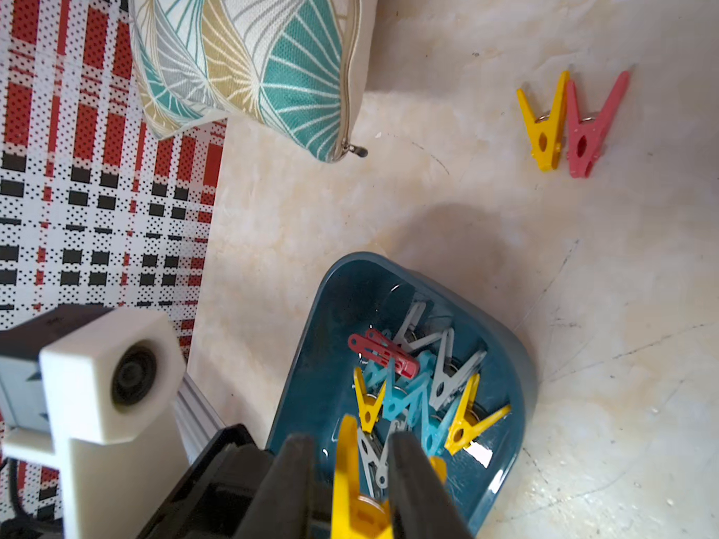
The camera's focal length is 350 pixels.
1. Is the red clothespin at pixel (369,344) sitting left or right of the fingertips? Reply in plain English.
To line up with the red clothespin at pixel (369,344), the gripper must shift right.
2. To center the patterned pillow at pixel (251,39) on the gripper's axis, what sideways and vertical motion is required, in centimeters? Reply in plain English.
Aligning the claw with the patterned pillow at pixel (251,39) in the end effector's frame takes 6.7 cm to the left and 10.7 cm up.
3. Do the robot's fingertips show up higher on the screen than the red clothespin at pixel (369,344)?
No.
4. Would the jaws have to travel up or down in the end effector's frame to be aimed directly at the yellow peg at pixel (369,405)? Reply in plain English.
For pointing at the yellow peg at pixel (369,405), the required vertical shift in gripper coordinates is down.
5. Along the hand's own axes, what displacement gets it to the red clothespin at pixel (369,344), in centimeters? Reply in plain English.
The TCP reaches the red clothespin at pixel (369,344) after a tool-frame translation of 1.2 cm to the right, 8.5 cm down and 15.4 cm forward.
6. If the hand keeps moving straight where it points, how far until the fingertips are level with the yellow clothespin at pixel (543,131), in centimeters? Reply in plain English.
Only counting the approach direction, the yellow clothespin at pixel (543,131) is forward of the fingertip plane by 16.7 cm.
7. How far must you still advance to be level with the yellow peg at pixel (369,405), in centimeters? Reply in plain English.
Moving straight along its axis, the tool tip reaches the level of the yellow peg at pixel (369,405) after 14.6 cm.
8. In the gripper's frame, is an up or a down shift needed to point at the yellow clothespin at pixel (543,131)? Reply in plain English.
To aim directly at the yellow clothespin at pixel (543,131), the end effector must shift, in its own frame, up.
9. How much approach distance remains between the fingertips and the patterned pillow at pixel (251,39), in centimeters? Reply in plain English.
The along-axis distance from the fingertips to the patterned pillow at pixel (251,39) works out to 19.7 cm.
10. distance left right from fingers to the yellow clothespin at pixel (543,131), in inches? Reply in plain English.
Measured left/right from the fingertips, the yellow clothespin at pixel (543,131) sits 4.6 in to the right.
